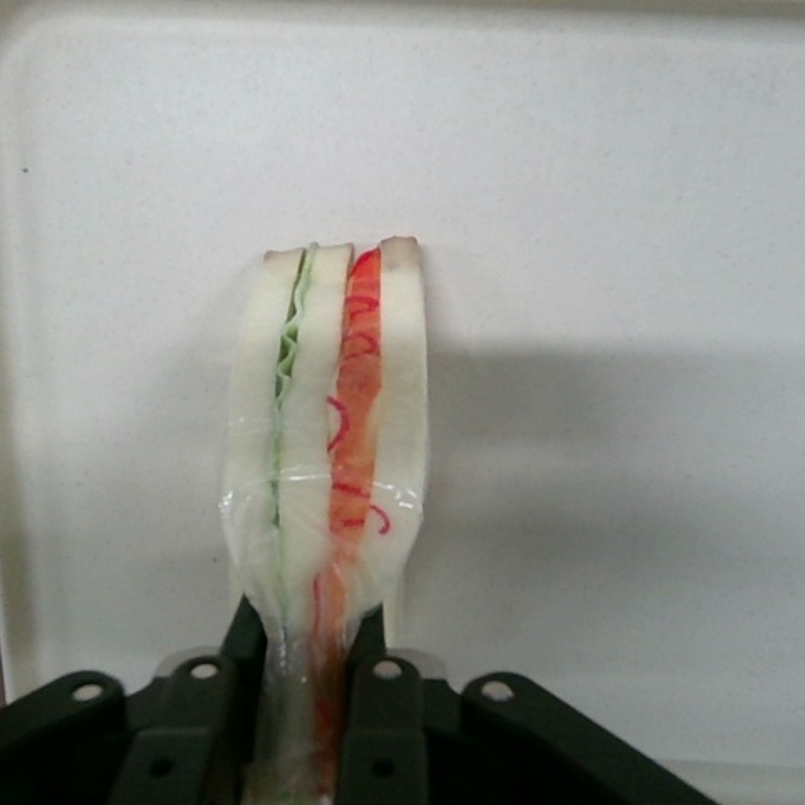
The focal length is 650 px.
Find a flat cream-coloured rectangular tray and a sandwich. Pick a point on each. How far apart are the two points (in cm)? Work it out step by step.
Flat cream-coloured rectangular tray: at (663, 336), depth ≈ 20.0 cm
Sandwich: at (327, 435), depth ≈ 16.3 cm
Offset in the image plane ≈ 10.5 cm
Depth offset = 20.0 - 16.3 = 3.7 cm
Straight-line distance = sqrt(offset in the image plane^2 + depth offset^2) = sqrt(10.5^2 + 3.7^2) = 11.1 cm
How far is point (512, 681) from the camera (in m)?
0.110
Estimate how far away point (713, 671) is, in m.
0.228
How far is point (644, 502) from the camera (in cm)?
21.4
